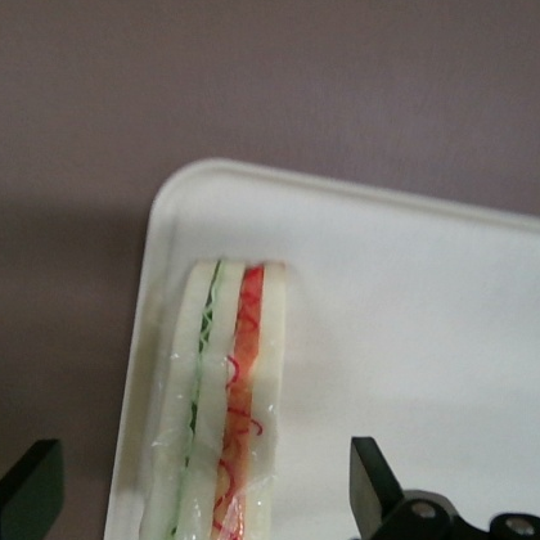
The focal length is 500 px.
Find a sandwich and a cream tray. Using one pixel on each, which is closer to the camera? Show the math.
Sandwich: at (216, 418), depth ~ 21.4 cm
Cream tray: at (480, 367), depth ~ 28.3 cm
Comparison: 21.4 < 28.3
Answer: sandwich
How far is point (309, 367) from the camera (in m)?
0.28
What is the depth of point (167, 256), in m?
0.27
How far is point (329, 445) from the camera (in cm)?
28.3
